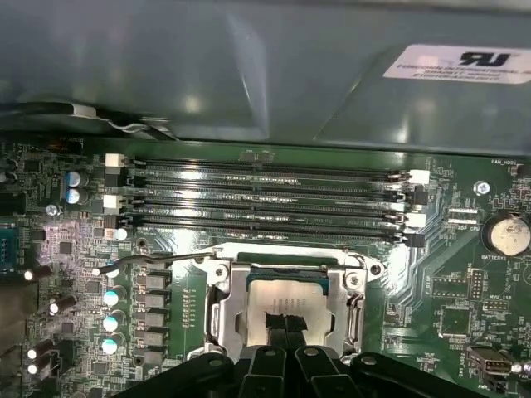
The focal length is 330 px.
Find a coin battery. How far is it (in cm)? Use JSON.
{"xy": [506, 234], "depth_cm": 16.8}
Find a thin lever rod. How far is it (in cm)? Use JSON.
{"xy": [161, 259], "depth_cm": 17.9}
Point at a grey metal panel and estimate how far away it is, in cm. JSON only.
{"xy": [249, 75], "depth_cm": 8.1}
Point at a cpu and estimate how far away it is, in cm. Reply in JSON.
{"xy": [286, 294], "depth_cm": 17.1}
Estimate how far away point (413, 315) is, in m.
0.178
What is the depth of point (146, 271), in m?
0.181
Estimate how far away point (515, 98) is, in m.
0.081
